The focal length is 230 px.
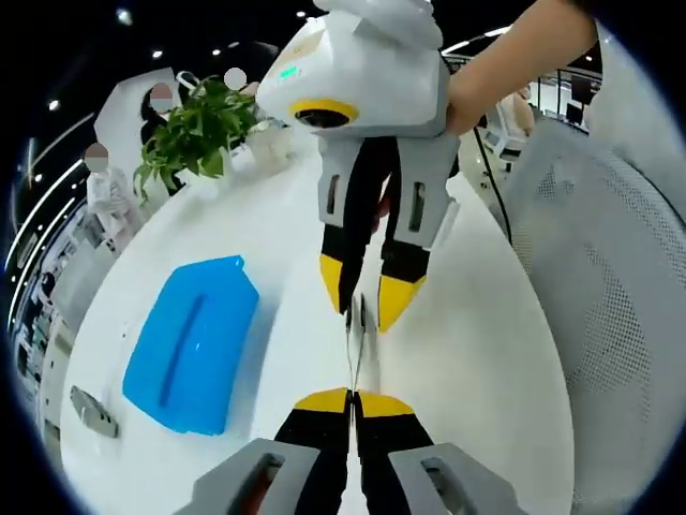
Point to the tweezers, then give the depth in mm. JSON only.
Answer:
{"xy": [354, 343], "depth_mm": 175}

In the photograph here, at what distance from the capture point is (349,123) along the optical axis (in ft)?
0.256

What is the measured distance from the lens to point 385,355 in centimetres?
16.4

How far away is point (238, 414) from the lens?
14.4cm

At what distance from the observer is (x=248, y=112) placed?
0.425m

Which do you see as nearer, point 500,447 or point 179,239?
point 500,447

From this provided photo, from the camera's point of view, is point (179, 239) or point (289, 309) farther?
point (179, 239)

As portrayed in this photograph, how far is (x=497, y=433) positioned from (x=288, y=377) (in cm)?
16.4

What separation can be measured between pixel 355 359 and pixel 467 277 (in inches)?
5.05

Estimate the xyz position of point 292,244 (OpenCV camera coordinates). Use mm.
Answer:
(-81, -44, 278)

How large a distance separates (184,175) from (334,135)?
0.598 m

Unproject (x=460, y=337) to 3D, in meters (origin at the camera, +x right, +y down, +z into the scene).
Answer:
(0.082, 0.046, 0.160)

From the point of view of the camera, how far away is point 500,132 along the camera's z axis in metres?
1.324

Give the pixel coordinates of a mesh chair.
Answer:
(600, 279)

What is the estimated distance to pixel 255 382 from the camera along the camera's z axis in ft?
0.535

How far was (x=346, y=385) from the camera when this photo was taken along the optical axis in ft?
0.501

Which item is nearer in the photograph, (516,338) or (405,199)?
(405,199)

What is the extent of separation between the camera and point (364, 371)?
0.158m

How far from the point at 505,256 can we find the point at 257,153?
0.564m
